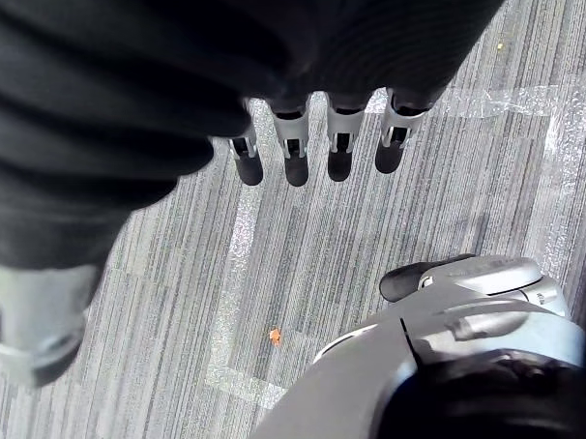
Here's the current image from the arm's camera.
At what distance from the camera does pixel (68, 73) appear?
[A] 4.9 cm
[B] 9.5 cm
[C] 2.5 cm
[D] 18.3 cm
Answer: A
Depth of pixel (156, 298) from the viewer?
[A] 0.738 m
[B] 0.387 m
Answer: A
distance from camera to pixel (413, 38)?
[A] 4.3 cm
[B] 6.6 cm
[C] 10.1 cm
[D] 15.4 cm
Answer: B
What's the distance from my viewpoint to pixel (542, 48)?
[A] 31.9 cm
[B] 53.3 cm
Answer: B
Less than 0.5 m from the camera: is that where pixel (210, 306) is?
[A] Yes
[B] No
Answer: B
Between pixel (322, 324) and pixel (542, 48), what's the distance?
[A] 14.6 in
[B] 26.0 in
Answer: B
